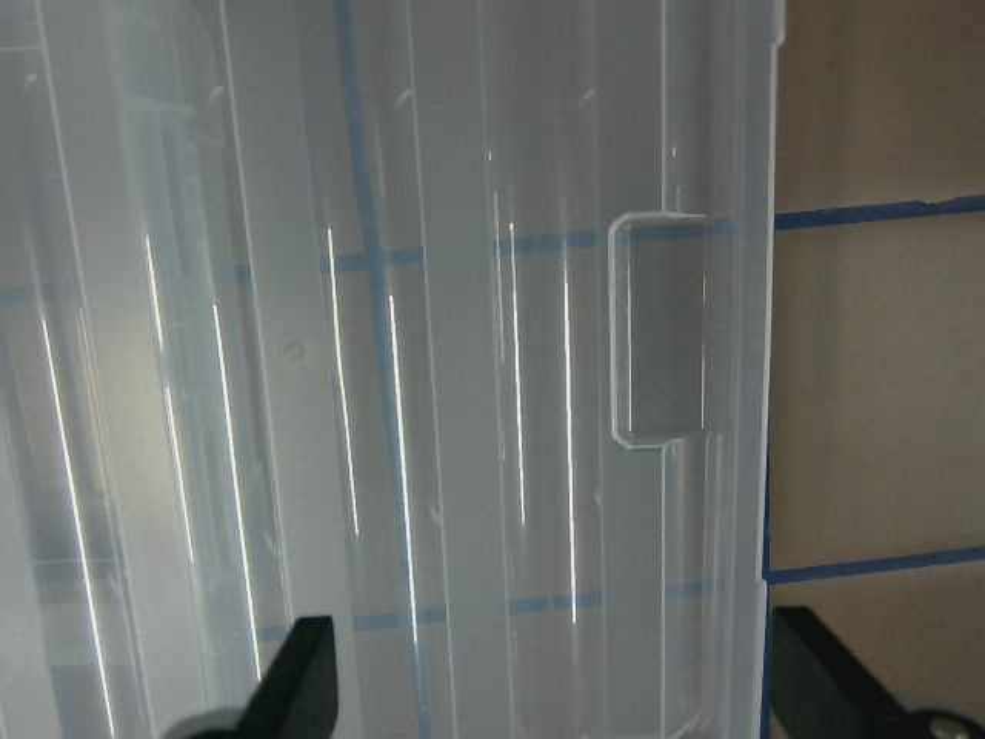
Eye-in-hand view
With a tolerance of 0.05 m, is the gripper pointed at the notch at x=667, y=331? Reply YES or NO.
NO
How much approach distance remains between the fingertips and the notch at x=667, y=331, in metres? Use a full sentence.
Along where the gripper points, the separation between its tips and the notch at x=667, y=331 is 0.296 m.
